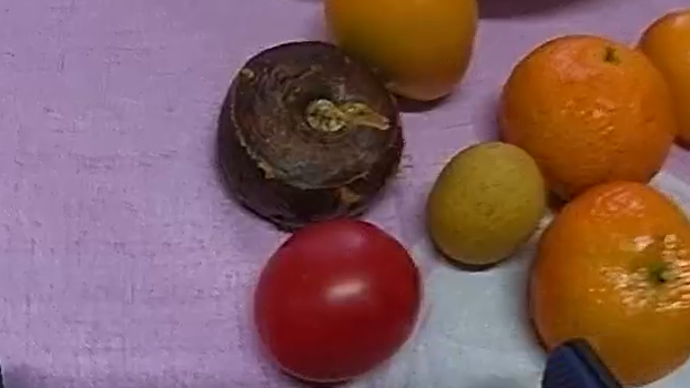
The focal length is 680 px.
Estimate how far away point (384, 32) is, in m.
0.155
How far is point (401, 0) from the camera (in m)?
0.153
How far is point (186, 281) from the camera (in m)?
0.140
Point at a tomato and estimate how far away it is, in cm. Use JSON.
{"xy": [337, 299], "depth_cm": 11.6}
